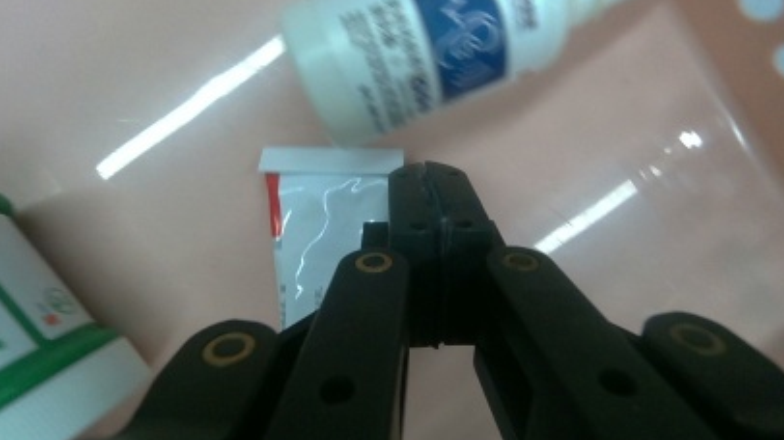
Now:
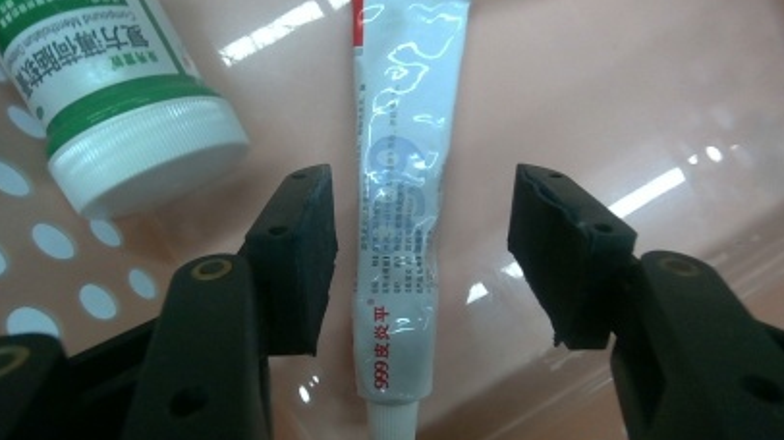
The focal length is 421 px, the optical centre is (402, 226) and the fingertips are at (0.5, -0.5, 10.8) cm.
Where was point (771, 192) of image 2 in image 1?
[766, 322]
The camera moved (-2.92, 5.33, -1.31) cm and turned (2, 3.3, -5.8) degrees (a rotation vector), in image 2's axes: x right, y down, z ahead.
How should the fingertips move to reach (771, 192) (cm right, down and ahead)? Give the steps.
In image 1: (766, 322)
Lens distortion: small
Without the rotation = (766, 322) rotated by (-2, -3.3, 5.8) degrees = (717, 367)
Disparity in y = 367 - 192 = 175 px
Pixels from centre = 367 - 226 = 141 px
Depth = (focal length * move down - pixels from centre * move ahead) / disparity = (421 * 5.33 - 141 * (-1.31)) / 175 = (2243.93 - (-184.71)) / 175 = 2428.64 / 175 = 13.9 cm
Right of the camera ≈ 12.4 cm
Down from the camera ≈ -1.1 cm
From the fingertips = (right, down, depth) - fingertips = (12.4, -1.1, 13.9) - (0.5, -0.5, 10.8) = (11.9, -0.6, 3.1) cm
Would closing now pinch that exact spot? no
